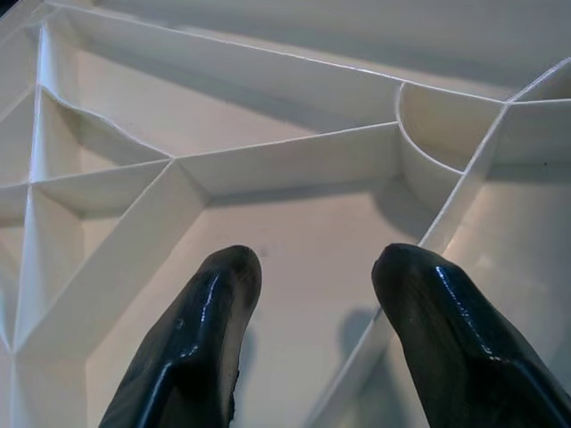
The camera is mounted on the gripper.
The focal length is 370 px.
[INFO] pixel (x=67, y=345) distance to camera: 15.7 centimeters
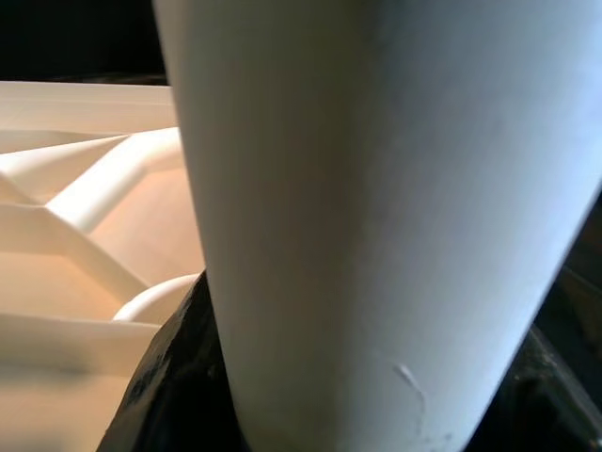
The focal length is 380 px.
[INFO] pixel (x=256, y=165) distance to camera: 4.9 centimeters
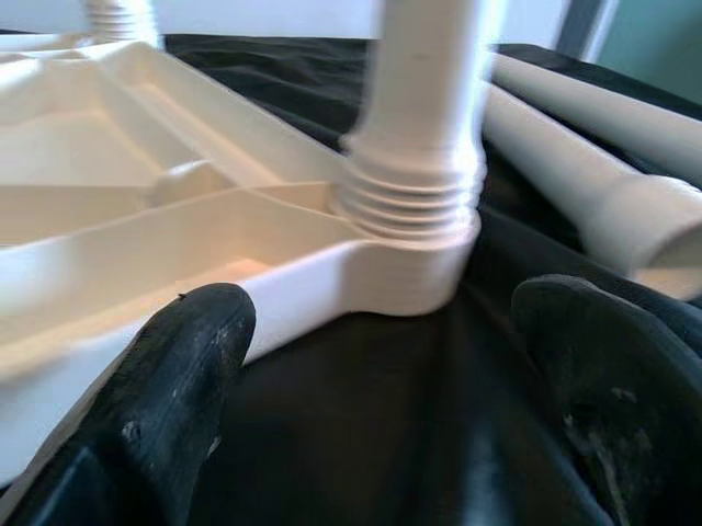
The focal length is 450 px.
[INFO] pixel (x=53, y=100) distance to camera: 27.3 centimeters
